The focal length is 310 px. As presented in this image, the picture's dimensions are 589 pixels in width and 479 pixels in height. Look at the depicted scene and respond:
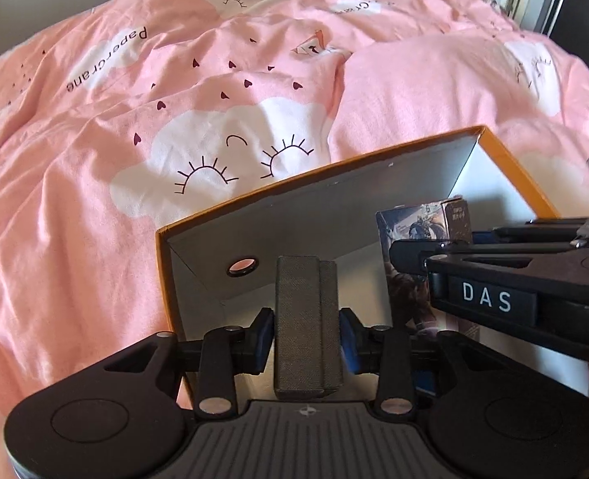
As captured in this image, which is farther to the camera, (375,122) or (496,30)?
(496,30)

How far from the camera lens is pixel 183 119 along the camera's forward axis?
29.2 cm

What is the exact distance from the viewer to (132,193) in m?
0.250

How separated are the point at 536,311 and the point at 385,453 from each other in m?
0.050

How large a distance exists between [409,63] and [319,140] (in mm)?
140

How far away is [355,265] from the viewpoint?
0.828 feet

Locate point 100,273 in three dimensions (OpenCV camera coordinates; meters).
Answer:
(-0.165, 0.029, 0.224)

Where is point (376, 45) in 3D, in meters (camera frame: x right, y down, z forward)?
(0.104, -0.252, 0.334)

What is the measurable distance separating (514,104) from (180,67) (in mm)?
455

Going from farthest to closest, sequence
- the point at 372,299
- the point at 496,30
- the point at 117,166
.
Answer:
the point at 496,30 > the point at 117,166 > the point at 372,299

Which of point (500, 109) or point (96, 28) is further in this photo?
point (96, 28)

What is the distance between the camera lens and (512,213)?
0.577 ft

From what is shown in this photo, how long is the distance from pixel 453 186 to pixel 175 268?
0.216 m

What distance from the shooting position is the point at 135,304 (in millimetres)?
218

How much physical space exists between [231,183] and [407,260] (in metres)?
0.183

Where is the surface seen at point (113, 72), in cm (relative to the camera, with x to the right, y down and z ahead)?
(-30.0, -27.3, 38.8)

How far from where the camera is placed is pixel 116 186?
0.819ft

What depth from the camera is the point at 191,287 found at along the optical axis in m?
0.170

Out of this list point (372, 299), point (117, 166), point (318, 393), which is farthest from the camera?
point (117, 166)

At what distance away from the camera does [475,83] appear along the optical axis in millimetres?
260

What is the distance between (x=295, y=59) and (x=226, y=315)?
0.333 metres

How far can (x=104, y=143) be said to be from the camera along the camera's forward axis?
0.271 metres

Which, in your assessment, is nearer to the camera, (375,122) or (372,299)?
(372,299)
